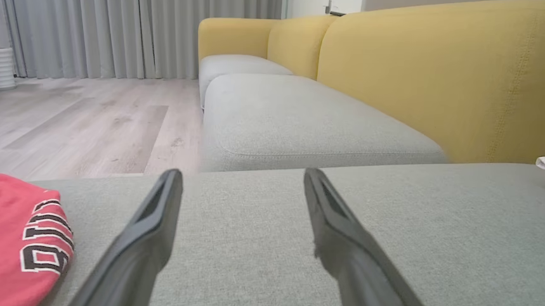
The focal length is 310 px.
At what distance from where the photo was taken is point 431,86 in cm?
90.1

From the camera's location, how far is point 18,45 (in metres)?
3.007

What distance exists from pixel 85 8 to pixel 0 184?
3.594 meters

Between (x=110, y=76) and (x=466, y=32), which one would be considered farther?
(x=110, y=76)

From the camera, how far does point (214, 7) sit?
11.169 feet

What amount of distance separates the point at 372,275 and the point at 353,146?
2.151 feet

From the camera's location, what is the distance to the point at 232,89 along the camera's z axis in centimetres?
114.5

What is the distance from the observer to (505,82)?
71.0cm

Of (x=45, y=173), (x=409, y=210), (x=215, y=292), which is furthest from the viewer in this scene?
(x=45, y=173)

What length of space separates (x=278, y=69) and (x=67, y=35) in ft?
8.622

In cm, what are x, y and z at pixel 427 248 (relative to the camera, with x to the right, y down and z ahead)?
(14.6, 9.1, 30.6)

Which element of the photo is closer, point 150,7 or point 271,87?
point 271,87

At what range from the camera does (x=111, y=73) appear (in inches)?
132.29

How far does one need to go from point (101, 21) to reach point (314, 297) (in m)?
3.791

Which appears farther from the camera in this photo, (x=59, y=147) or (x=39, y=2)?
(x=39, y=2)

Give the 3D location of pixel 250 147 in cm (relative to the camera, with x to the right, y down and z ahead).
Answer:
(-4.8, -1.2, 66.5)

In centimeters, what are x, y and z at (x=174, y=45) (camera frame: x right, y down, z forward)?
(-110.9, -122.4, 343.4)

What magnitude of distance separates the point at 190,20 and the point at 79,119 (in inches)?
78.72

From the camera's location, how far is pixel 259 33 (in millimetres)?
2749

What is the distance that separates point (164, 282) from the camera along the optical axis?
0.791 ft

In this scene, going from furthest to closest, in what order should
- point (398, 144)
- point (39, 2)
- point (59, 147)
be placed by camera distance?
point (39, 2) → point (59, 147) → point (398, 144)

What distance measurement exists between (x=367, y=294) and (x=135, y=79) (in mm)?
3727

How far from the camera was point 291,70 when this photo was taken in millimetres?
2101
